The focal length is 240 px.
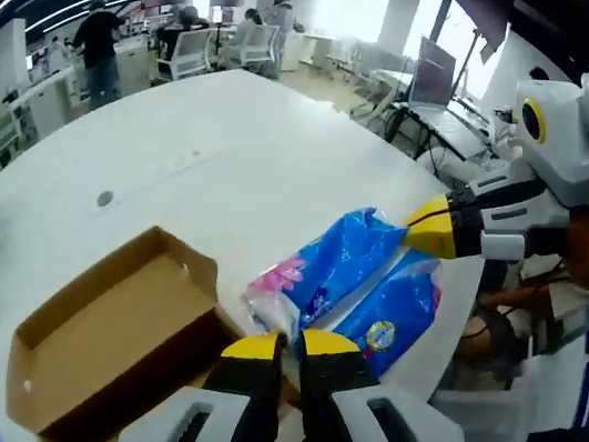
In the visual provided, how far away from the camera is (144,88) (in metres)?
2.046

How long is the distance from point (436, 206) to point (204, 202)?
0.339 metres

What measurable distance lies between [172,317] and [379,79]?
2.464m

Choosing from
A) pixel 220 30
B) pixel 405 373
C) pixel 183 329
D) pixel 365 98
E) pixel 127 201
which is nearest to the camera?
pixel 183 329

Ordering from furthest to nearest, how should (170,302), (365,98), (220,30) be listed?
1. (220,30)
2. (365,98)
3. (170,302)

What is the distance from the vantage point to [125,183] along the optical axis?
1.209 ft

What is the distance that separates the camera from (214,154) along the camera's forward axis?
458 millimetres

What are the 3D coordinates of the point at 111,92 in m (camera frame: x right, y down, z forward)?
(-2.042, -1.459, 1.718)

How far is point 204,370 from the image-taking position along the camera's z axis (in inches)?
8.35

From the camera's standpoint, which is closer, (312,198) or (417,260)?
(417,260)

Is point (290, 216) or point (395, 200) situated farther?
point (395, 200)

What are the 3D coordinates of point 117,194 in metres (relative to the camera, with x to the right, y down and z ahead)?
(-0.335, -0.052, 0.348)

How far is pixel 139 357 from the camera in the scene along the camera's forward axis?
13.9cm

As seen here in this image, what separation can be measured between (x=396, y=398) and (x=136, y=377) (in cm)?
21.7

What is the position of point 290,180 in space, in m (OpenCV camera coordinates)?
(-0.008, -0.077, 0.441)

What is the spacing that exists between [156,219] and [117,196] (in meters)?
0.120

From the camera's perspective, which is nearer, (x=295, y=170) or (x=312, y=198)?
(x=312, y=198)

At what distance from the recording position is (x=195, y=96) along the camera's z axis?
655mm

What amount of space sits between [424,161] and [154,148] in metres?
1.642

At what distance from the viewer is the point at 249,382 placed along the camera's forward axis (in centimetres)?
6.4

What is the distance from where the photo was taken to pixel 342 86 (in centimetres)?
351.0

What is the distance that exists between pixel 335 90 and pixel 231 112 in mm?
3298

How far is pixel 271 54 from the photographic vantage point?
2.436 metres
